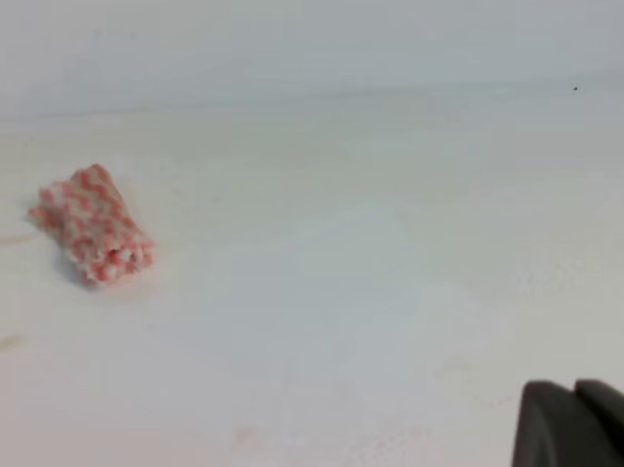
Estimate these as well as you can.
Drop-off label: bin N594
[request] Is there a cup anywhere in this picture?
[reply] No, there is no cup in view.
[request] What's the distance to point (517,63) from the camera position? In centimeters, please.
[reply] Estimated at 66.8 cm.
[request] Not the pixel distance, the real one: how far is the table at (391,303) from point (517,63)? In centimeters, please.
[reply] Estimated: 36.6 cm.
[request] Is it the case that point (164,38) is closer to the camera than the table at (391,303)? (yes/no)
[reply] No.
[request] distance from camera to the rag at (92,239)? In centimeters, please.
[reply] It's 40.5 cm away.
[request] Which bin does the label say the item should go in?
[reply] The label says it should go in bin N594.
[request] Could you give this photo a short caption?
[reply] A crumpled, patterned piece of fabric lies on a mostly bare, pale surface.
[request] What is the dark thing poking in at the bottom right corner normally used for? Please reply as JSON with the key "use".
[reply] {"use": "gripping and picking up objects"}
